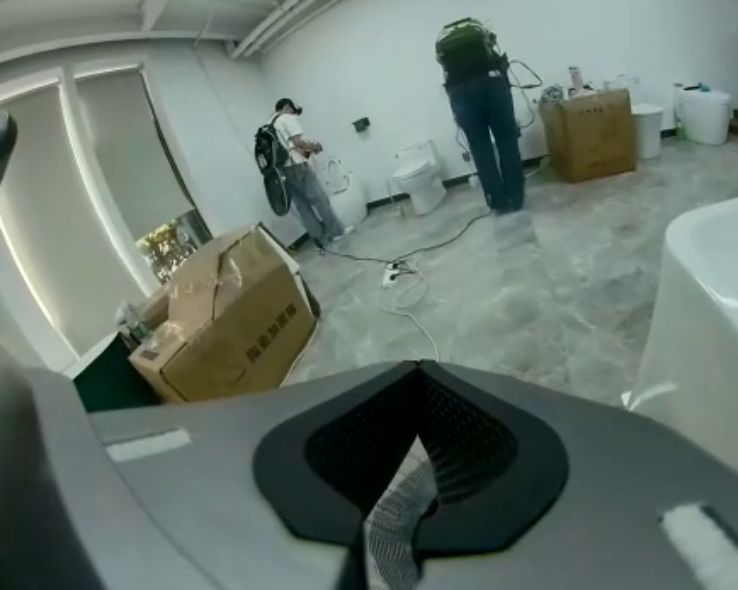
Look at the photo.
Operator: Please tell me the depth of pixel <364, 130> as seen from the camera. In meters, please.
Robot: 2.525
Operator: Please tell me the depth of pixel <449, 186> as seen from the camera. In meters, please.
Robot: 2.574
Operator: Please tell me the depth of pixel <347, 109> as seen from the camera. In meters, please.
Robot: 2.445
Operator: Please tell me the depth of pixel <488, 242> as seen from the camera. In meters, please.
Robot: 1.383
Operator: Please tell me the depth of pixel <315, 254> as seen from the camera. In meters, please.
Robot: 2.648
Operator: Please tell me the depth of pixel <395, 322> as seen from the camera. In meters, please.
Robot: 1.239
